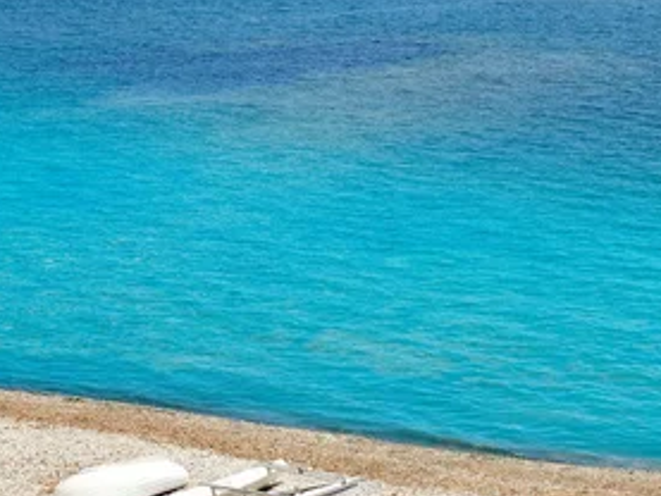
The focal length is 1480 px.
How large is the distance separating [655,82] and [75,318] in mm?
32145

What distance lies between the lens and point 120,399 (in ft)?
102

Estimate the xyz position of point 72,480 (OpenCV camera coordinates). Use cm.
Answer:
(-418, 379, 2487)

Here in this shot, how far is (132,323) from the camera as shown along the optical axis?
34.9 metres

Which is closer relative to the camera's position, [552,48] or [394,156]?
[394,156]

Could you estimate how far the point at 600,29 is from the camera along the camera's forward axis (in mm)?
77303

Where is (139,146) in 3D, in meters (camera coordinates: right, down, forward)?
(-6.49, -3.48, 51.53)

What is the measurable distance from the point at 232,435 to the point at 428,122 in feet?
87.1

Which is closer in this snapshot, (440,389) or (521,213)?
(440,389)

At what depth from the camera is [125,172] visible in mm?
47955

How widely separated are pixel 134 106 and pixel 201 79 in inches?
259

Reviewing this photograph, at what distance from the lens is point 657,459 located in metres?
26.7

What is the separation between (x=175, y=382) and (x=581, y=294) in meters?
9.69

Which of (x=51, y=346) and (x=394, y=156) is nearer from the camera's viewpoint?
(x=51, y=346)

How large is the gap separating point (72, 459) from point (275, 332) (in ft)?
25.1

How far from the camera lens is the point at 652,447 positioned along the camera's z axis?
27.1 metres

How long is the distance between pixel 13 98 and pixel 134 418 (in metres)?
33.9

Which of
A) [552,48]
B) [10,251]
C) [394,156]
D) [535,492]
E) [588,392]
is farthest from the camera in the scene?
[552,48]

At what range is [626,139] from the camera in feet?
161

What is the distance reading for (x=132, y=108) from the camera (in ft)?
192

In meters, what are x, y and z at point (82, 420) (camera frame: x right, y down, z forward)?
(-4.78, 3.35, 29.51)

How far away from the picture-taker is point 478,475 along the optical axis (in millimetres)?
26060

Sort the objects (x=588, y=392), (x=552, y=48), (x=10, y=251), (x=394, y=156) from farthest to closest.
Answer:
(x=552, y=48)
(x=394, y=156)
(x=10, y=251)
(x=588, y=392)
